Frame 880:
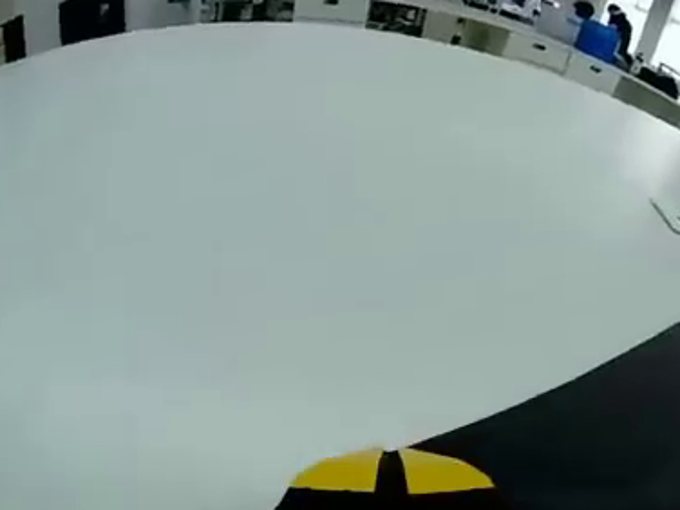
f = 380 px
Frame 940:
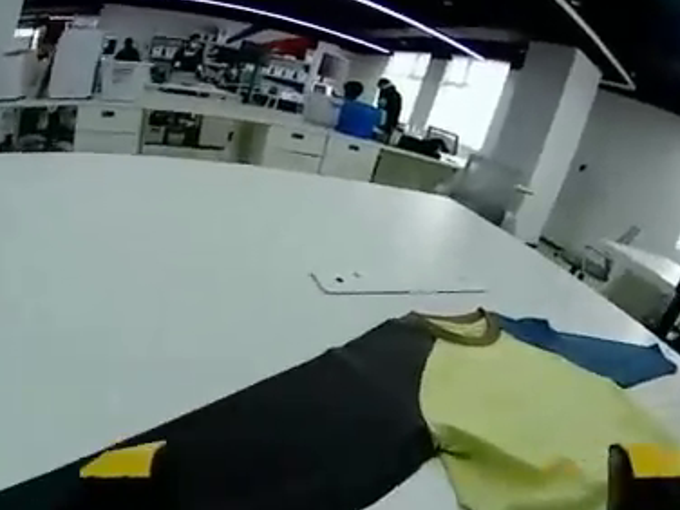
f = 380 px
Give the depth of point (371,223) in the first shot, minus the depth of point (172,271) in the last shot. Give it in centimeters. -18.8 centimetres.
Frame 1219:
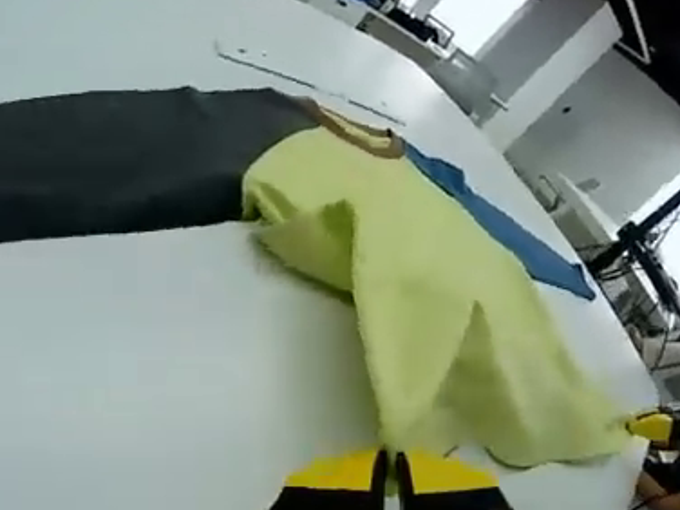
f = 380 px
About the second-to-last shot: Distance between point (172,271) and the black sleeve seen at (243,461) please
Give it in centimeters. 25.1 centimetres.
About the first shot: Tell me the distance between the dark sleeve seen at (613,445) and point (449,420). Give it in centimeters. 8.0 centimetres.
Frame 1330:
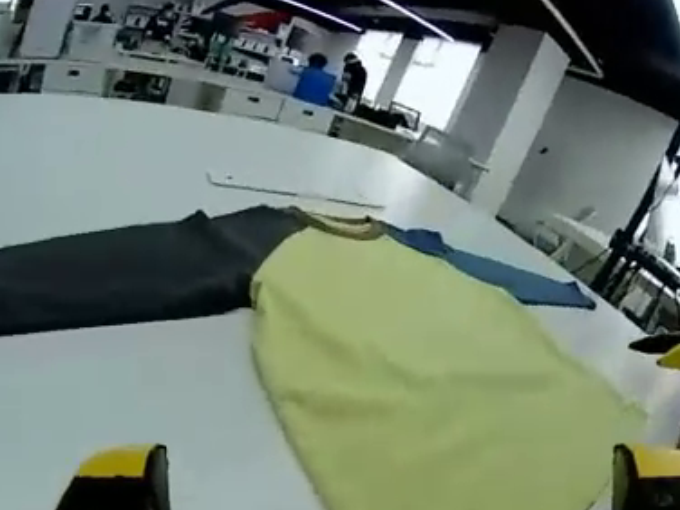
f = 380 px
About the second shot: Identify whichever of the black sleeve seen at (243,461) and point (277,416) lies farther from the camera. Point (277,416).
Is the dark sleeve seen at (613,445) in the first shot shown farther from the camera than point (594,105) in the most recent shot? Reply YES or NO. NO.
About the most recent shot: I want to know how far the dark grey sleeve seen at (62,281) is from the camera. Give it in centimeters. 21.7 centimetres.
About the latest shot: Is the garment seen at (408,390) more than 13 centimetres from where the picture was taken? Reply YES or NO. YES.
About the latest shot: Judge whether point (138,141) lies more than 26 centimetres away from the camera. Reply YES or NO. YES.
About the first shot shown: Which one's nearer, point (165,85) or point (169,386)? Point (169,386).
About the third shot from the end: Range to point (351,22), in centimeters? 605.2 centimetres.
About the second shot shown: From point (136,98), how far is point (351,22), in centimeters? 555.9 centimetres.
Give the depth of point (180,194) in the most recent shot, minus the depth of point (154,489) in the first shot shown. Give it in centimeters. 30.9 centimetres.
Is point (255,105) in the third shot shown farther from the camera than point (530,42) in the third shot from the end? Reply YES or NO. NO.
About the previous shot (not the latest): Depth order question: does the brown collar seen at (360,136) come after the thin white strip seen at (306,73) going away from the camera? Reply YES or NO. NO.
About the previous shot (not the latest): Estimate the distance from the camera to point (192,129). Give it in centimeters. 23.7 centimetres.
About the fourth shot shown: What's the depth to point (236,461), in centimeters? 15.9 centimetres.
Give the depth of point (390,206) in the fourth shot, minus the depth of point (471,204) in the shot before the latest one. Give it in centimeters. 20.8 centimetres.
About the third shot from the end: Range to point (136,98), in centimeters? 180.3 centimetres.
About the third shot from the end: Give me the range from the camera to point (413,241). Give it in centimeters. 72.1 centimetres.
